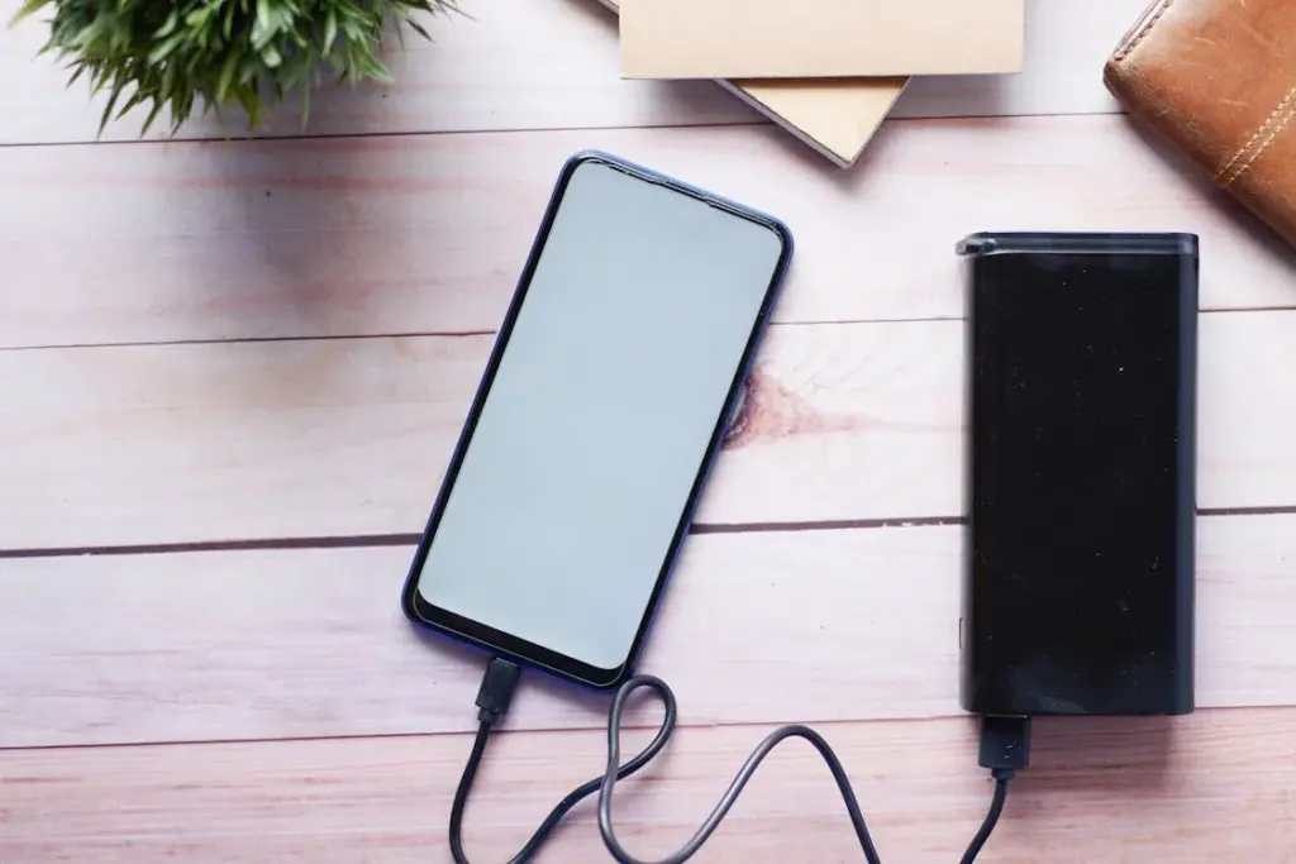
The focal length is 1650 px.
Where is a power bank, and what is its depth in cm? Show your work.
Location: (1080, 475)
Endpoints: (1076, 711), (1084, 237)
Size in pixels = √((1084 - 1076)² + (711 - 237)²) = 474 px
Real size ≈ 14.6 cm
Distance = focal length · real size / size in pixels = 1650 · 14.6 / 474 = 50.8 cm
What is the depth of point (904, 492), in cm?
53.4
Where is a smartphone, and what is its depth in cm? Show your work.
Location: (598, 420)
Endpoints: (508, 657), (687, 186)
Size in pixels = √((687 - 508)² + (657 - 186)²) = 504 px
Real size ≈ 16.0 cm
Distance = focal length · real size / size in pixels = 1650 · 16.0 / 504 = 52.4 cm
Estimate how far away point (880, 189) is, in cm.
53.0
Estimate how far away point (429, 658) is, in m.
0.535
